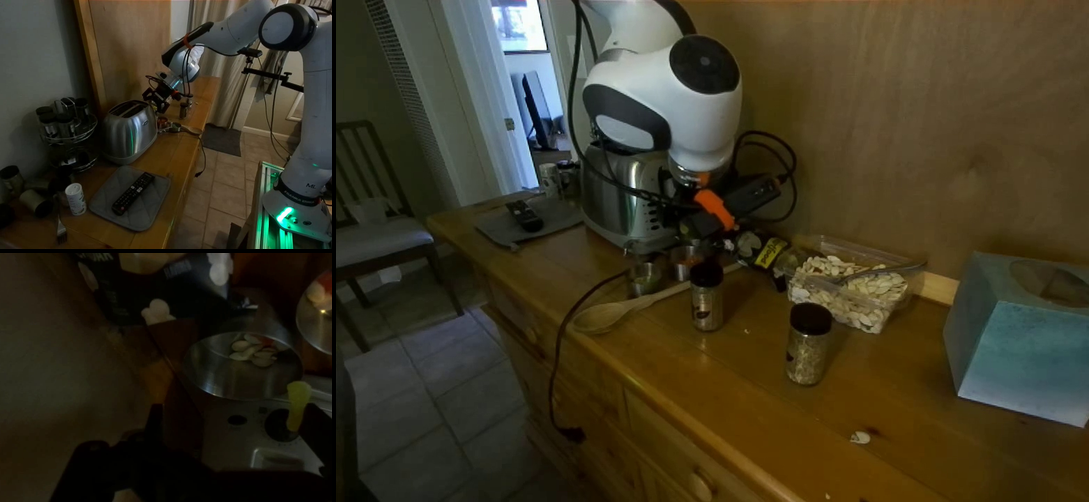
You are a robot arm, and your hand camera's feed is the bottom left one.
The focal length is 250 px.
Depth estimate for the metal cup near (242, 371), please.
22.1cm
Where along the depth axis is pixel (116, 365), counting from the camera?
21.8cm
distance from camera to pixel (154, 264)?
11.9cm
